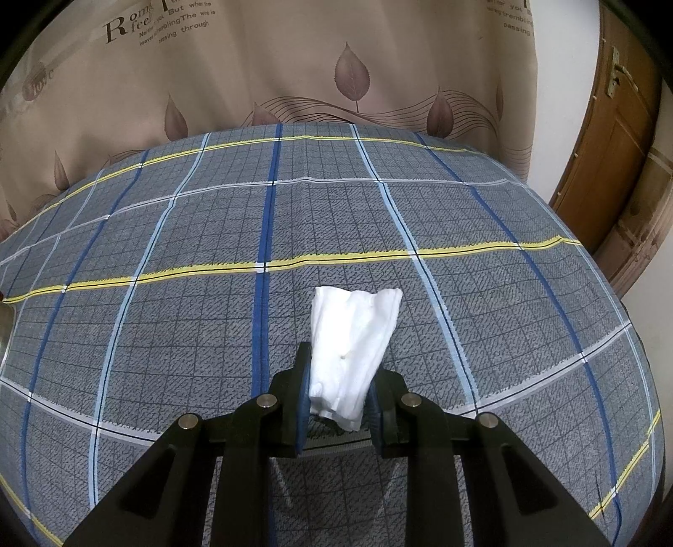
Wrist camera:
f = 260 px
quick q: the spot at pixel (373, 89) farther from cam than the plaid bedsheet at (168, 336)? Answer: yes
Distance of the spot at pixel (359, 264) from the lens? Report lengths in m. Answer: Somewhere near 0.167m.
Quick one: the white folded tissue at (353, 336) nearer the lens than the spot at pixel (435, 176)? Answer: yes
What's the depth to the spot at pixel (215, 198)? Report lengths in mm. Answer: The spot at pixel (215, 198) sits about 213mm away.
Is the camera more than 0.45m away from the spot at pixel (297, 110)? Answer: no
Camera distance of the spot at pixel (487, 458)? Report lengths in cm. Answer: Approximately 5.0cm.
